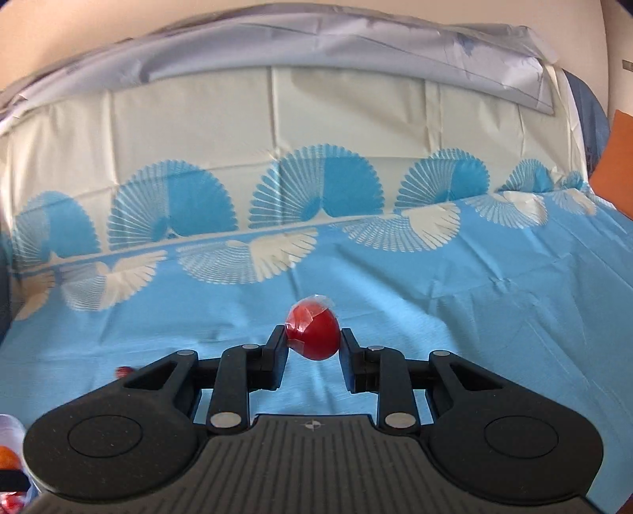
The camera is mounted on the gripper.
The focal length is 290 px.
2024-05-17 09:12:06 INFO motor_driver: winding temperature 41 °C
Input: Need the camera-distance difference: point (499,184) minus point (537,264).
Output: 19.3 cm
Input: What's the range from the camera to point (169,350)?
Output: 34.3 cm
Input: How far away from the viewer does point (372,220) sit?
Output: 56.4 cm
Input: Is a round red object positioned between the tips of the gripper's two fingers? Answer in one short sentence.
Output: Yes, a round red object is between the fingertips.
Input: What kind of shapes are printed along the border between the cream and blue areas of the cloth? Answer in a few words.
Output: Fan-like shell shapes
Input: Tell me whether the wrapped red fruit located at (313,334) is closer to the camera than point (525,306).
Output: yep
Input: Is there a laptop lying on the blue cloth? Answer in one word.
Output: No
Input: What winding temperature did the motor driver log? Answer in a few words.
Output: 41 °C
